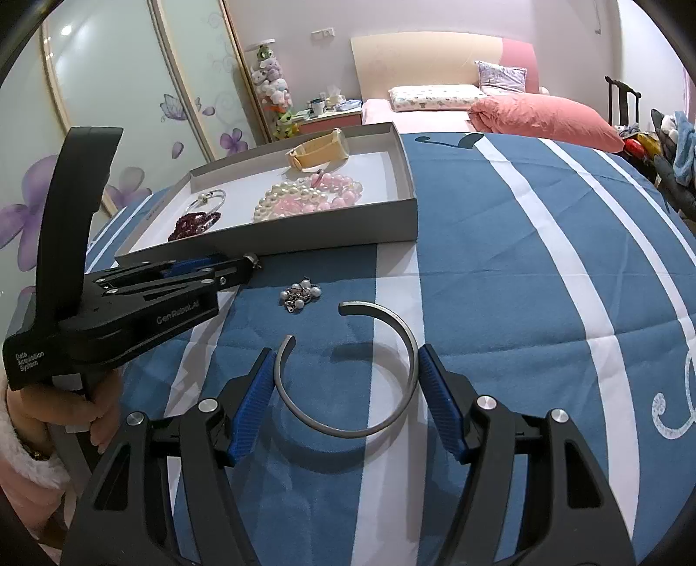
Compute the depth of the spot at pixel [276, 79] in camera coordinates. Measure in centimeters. The spot at pixel [276, 79] sits about 154 cm away.
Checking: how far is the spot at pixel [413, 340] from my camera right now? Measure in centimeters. Approximately 12 cm.
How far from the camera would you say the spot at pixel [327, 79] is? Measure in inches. It's 66 in away.
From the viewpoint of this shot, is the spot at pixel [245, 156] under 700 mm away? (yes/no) Yes.
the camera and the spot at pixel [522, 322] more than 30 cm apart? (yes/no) No.
